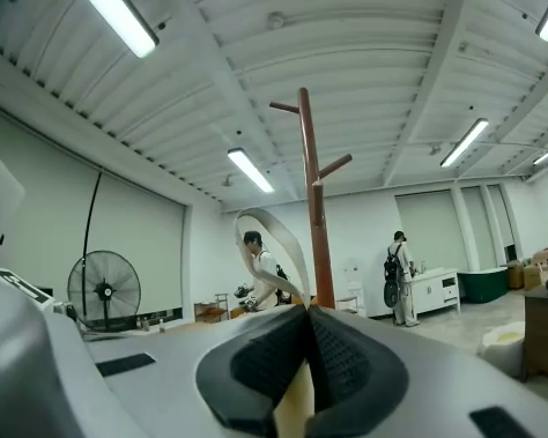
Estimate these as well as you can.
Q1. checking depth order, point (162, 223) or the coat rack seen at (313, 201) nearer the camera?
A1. coat rack seen at (313, 201)

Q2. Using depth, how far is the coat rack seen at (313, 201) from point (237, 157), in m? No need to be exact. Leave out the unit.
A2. 2.3

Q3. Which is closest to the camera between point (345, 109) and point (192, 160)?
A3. point (345, 109)

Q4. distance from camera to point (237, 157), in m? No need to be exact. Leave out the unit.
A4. 2.5

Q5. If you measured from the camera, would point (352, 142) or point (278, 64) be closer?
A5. point (278, 64)

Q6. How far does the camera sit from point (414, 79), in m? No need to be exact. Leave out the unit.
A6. 1.4

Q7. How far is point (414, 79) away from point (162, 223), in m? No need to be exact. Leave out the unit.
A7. 5.1

